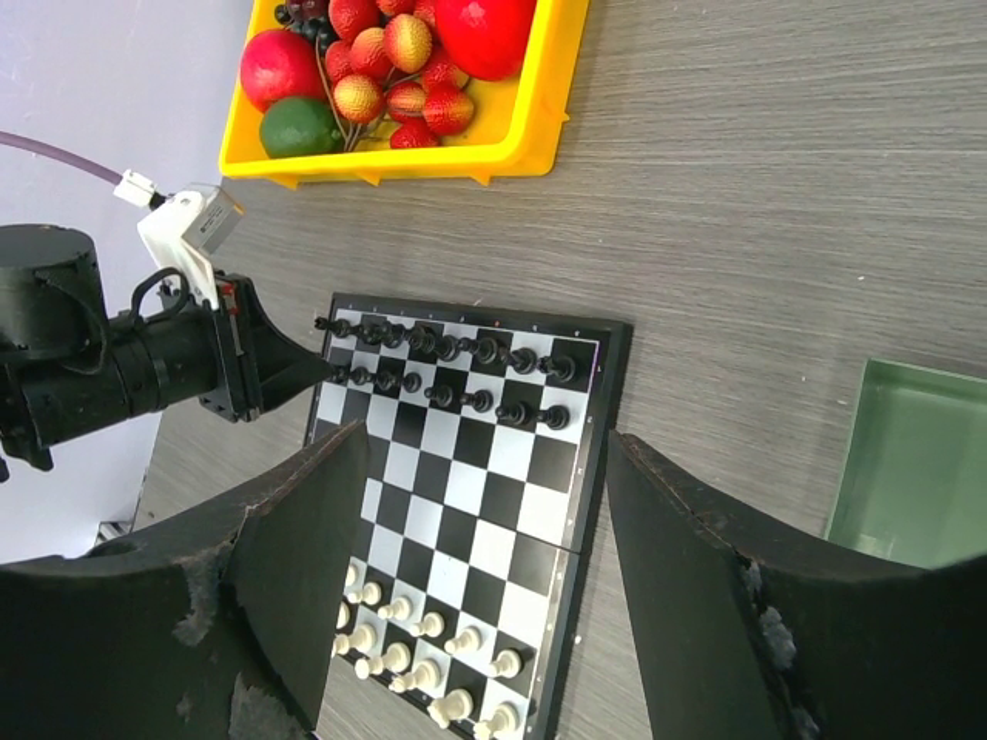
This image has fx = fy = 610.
Would the hand remain short of the small black pawn seen at (552, 417) following a 8 cm forward move along its axis?
(1) Yes (2) No
(1) Yes
Question for the scene: gripper goes 20 cm ahead in its facing direction — is the board seen at (478, 517) still beyond it?
(1) Yes (2) No
(2) No
How far away is the white pawn seen at (454, 708) from the hand's fingertips?
(1) 21.2 cm (2) 30.6 cm (3) 63.6 cm (4) 44.1 cm
(2) 30.6 cm
Give the horizontal offset in the image from the fingertips to the board seen at (478, 517).
left: 0.9 cm
